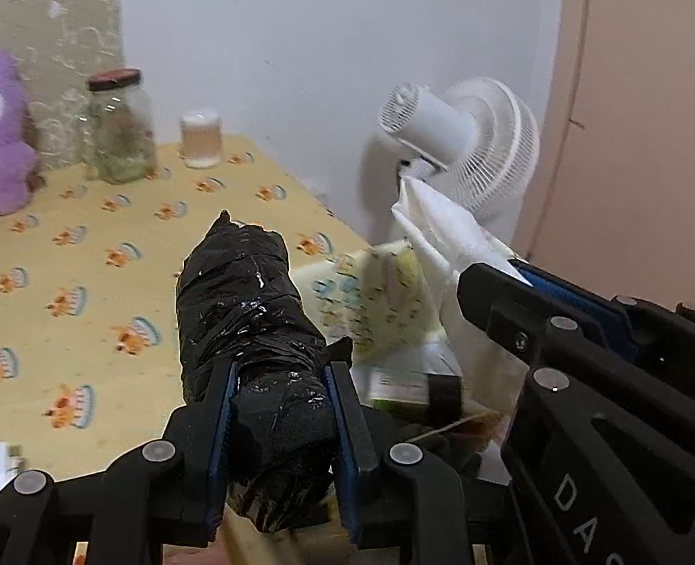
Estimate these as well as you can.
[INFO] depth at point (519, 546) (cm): 6.2
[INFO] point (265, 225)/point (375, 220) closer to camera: point (265, 225)
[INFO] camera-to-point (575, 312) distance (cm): 9.7
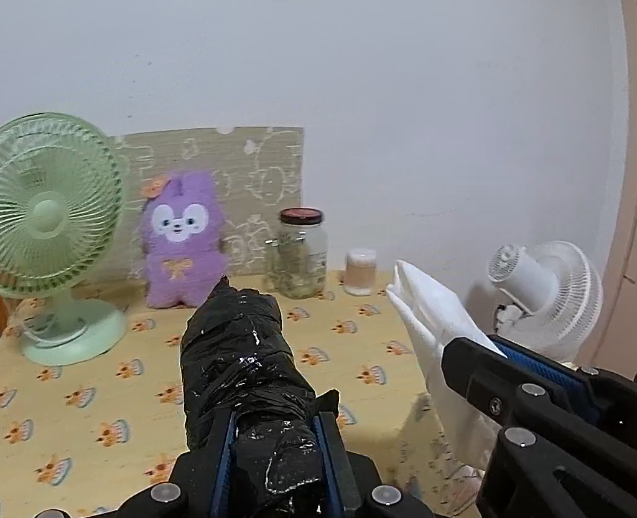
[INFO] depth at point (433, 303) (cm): 15.9
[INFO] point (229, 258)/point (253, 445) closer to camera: point (253, 445)
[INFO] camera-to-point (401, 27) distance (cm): 64.9
